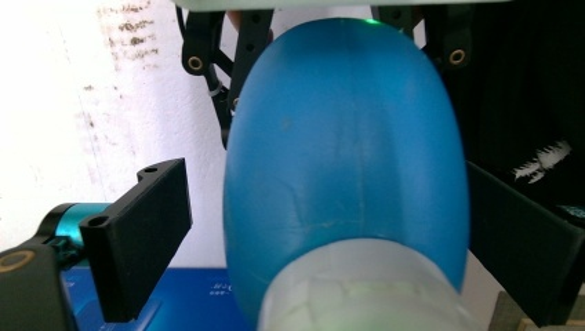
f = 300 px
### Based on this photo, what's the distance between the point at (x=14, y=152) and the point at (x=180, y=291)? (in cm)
19.8 centimetres

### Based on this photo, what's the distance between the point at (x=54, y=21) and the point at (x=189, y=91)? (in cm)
11.6 centimetres

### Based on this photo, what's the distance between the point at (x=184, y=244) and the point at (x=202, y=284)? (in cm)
4.4 centimetres

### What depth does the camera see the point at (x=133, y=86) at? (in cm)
25.4 centimetres

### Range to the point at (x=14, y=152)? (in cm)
27.3 centimetres

